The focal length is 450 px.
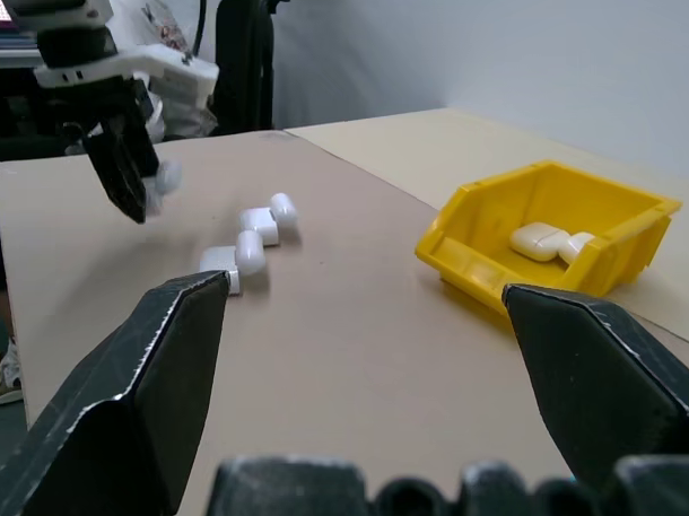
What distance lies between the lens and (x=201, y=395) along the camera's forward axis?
7.9cm

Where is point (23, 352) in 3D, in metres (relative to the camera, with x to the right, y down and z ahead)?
(-0.205, 0.061, 0.278)

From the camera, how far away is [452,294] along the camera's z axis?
351mm

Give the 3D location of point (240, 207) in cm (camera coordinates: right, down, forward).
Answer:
(-10.9, -5.3, 46.4)

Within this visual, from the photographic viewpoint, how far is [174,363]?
6.7cm

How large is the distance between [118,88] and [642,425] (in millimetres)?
349

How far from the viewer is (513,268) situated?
38.6cm

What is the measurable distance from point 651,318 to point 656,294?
1.60 inches

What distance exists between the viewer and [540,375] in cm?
8.7

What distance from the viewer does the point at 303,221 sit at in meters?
0.45

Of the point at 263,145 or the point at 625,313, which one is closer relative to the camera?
the point at 625,313

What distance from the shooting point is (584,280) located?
29.1 cm

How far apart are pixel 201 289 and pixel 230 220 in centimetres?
36.7

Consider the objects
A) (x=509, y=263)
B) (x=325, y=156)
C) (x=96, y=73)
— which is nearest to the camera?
(x=96, y=73)

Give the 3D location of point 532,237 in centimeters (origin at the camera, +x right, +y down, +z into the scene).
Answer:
(16.7, -1.8, 39.5)

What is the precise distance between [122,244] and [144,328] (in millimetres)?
360

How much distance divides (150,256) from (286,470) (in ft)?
1.19

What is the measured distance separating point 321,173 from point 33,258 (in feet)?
1.09

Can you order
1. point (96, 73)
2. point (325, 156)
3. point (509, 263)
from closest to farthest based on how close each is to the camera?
point (96, 73), point (509, 263), point (325, 156)

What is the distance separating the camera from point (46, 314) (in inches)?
12.13

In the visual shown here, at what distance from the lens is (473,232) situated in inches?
14.96

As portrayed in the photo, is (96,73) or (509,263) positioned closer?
(96,73)

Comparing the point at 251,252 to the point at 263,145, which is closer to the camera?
the point at 251,252
